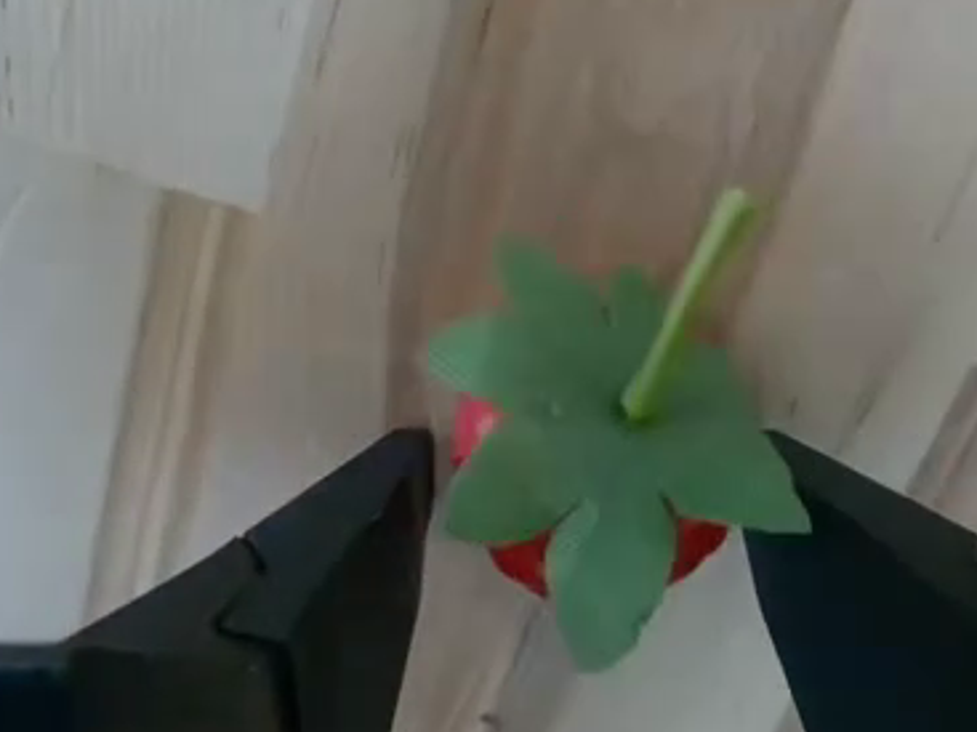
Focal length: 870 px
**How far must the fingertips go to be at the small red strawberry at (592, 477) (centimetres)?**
2.3

